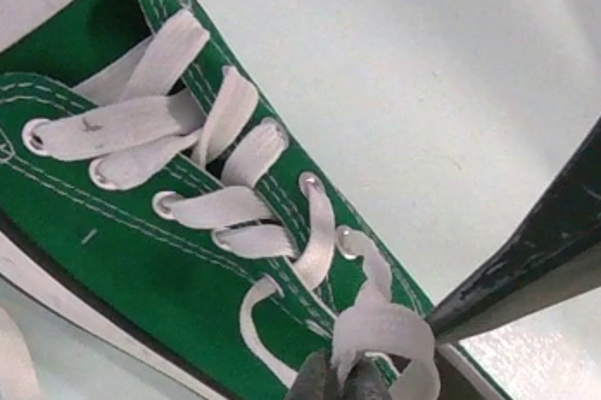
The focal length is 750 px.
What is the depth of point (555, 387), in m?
0.38
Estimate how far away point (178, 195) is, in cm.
18.7
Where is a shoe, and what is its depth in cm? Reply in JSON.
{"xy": [76, 133], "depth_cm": 16.9}
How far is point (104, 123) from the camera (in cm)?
17.0
